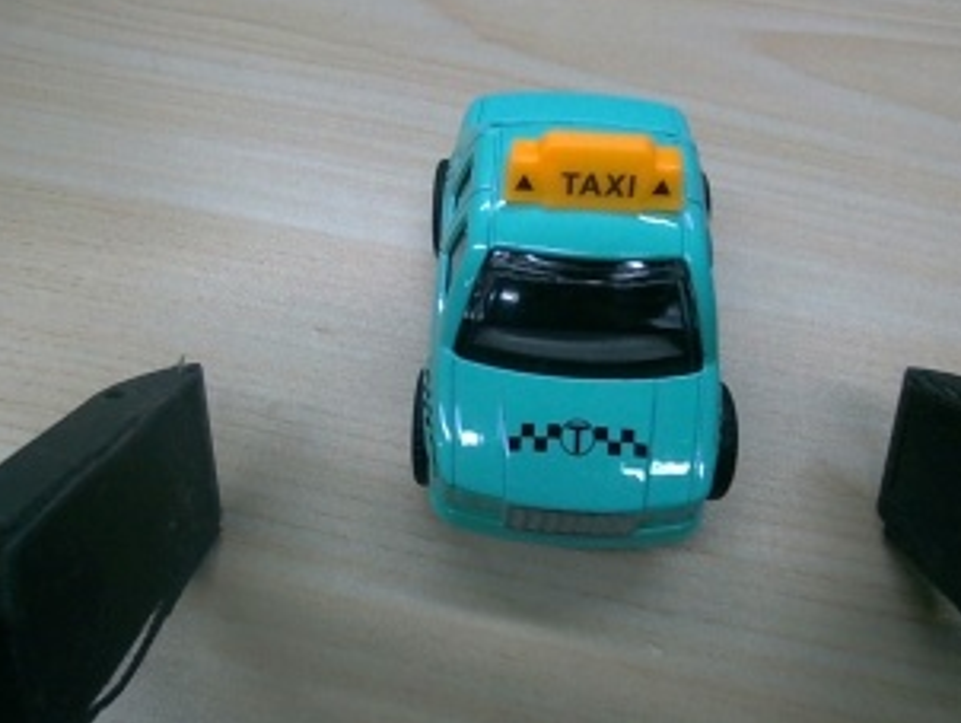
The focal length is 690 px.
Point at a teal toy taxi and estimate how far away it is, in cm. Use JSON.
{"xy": [574, 409], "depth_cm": 7.7}
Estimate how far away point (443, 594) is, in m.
0.094
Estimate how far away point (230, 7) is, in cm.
14.9
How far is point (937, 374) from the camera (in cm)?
8.0
